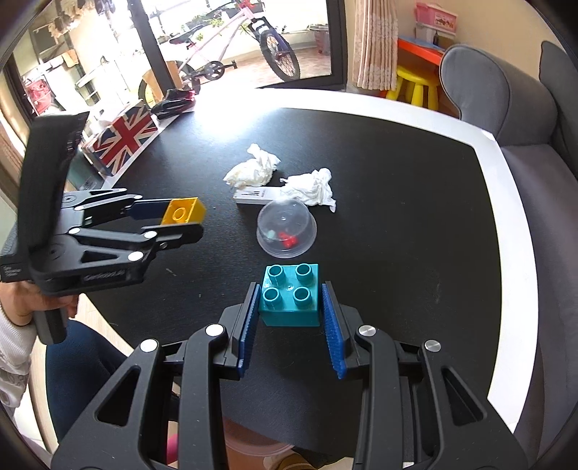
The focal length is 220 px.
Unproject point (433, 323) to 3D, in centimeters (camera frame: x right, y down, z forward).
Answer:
(13.0, 7.9, 15.7)

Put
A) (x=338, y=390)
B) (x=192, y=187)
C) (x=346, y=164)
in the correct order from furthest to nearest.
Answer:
1. (x=192, y=187)
2. (x=346, y=164)
3. (x=338, y=390)

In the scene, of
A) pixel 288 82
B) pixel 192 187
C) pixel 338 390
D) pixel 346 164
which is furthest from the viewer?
pixel 288 82

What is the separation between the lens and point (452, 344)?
0.464ft

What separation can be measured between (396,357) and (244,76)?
1998mm

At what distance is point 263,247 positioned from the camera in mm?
222

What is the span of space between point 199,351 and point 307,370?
4.87 inches

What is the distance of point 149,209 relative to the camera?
17.9 cm

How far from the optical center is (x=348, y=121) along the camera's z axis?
0.323m

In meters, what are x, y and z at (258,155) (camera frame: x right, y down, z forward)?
(-0.034, -0.089, 0.237)

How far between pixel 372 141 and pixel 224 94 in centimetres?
39.8

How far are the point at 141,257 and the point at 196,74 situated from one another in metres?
1.636

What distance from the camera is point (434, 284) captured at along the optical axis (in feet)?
0.573

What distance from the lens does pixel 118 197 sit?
16.0 centimetres

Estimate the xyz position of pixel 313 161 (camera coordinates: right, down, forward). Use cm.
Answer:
(3.2, -9.6, 27.9)

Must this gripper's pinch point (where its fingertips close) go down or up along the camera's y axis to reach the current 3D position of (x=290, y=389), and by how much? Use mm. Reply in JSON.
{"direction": "down", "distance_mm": 89}

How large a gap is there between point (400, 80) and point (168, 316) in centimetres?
144.3

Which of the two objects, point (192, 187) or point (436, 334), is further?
point (192, 187)

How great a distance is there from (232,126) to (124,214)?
271 mm

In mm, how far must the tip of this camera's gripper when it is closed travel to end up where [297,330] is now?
65

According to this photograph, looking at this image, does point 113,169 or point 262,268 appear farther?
point 113,169

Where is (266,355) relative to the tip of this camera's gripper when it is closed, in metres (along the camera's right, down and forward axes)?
(-0.020, 0.065, 0.038)

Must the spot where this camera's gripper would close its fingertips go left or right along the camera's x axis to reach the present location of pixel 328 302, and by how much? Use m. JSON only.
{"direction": "right", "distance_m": 0.018}

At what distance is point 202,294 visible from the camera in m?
0.204

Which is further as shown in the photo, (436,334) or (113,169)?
(113,169)

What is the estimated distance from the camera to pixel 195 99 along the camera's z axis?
487 millimetres

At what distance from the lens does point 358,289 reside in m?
0.186
